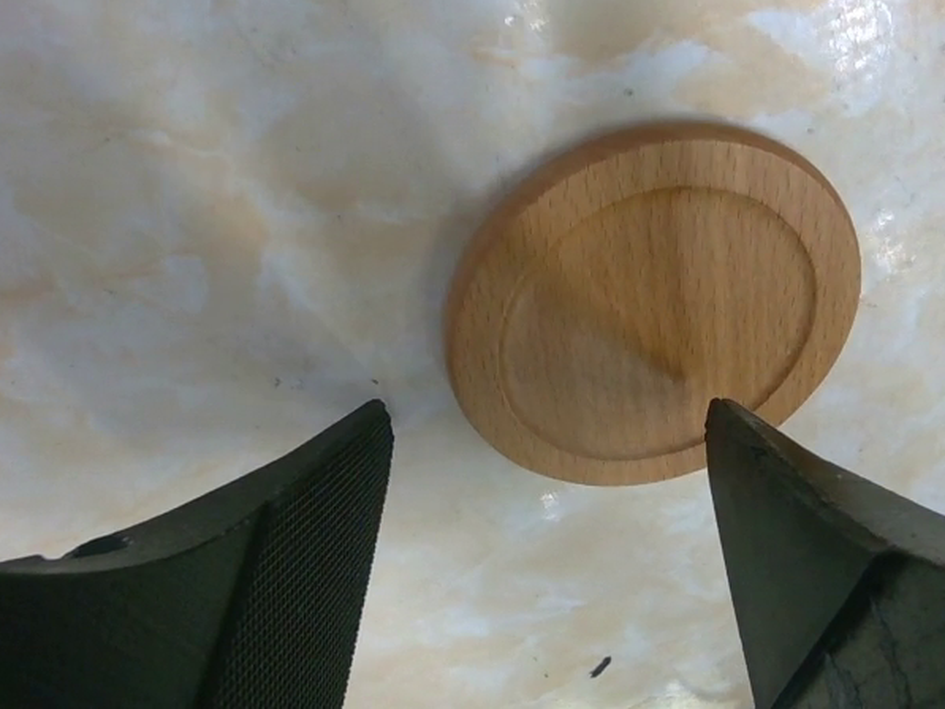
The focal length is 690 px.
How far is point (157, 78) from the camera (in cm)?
10.5
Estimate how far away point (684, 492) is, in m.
0.19
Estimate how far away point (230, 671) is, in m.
0.07
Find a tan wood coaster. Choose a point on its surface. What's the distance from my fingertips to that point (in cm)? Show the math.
Where the fingertips would meet: at (547, 418), depth ≈ 14.9 cm
Tan wood coaster: at (656, 296), depth ≈ 13.9 cm
Ahead = object depth - fingertip depth = 13.9 - 14.9 = -1.0 cm
Right of the fingertips ≈ 2.2 cm
Down from the fingertips ≈ -2.6 cm
Distance = sqrt(ahead^2 + right^2 + down^2) = sqrt((-1.0)^2 + 2.2^2 + (-2.6)^2) = 3.5 cm
